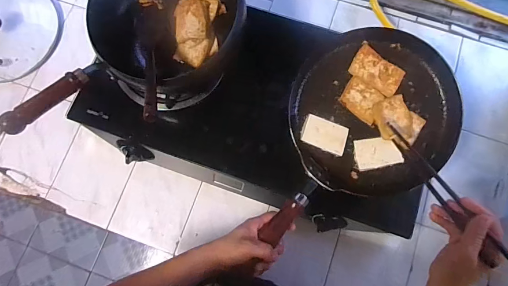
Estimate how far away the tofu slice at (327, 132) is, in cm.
58.5
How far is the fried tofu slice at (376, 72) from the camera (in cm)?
57.8
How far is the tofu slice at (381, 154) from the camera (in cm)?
57.3
